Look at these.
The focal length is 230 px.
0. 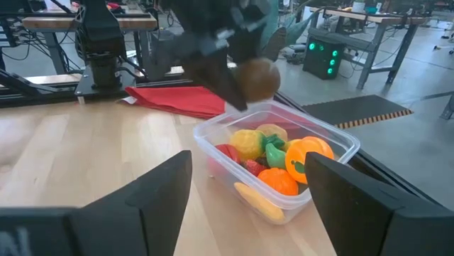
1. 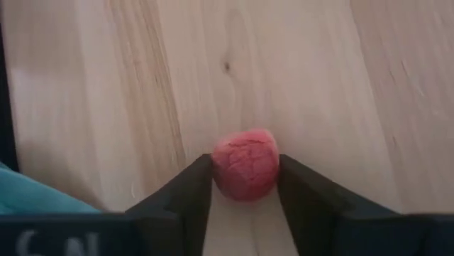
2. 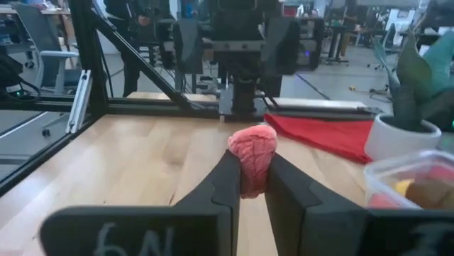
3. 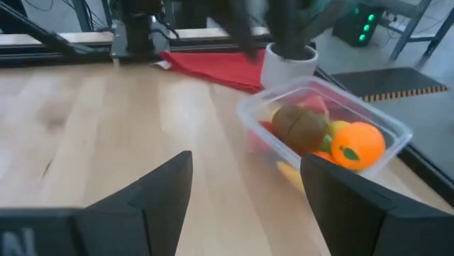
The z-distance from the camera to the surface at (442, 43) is 3.1 meters.
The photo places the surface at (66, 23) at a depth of 1.6 meters.
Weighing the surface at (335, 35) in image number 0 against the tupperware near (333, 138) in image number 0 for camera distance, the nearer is the tupperware near (333, 138) in image number 0.
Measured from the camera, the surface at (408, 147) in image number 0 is 1.9 meters away.
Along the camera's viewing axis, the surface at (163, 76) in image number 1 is 0.1 meters out.
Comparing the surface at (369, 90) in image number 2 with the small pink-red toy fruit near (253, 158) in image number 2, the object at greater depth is the surface at (369, 90) in image number 2.
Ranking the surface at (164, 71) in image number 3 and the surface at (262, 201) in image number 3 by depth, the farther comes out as the surface at (164, 71) in image number 3.
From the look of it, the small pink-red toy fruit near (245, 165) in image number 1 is 0.1 meters from the camera.
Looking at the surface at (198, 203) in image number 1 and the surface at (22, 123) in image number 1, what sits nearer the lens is the surface at (198, 203) in image number 1.
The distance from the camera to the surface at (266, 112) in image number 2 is 0.6 meters.
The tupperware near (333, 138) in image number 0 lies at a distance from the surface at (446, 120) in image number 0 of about 2.9 meters.
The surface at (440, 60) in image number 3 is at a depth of 2.7 meters.
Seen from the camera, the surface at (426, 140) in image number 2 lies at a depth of 0.4 meters.
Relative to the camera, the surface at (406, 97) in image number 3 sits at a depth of 2.1 meters.
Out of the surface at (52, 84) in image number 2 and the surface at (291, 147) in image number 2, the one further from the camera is the surface at (52, 84) in image number 2.
